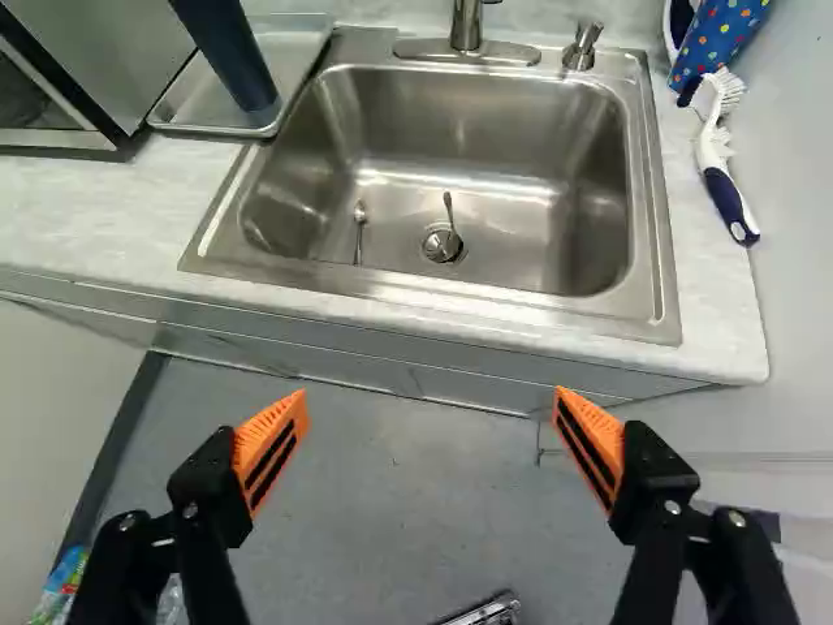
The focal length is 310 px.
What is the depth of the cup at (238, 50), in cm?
46.8
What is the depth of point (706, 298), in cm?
37.3
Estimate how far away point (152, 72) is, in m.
0.489
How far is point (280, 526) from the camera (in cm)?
108.6
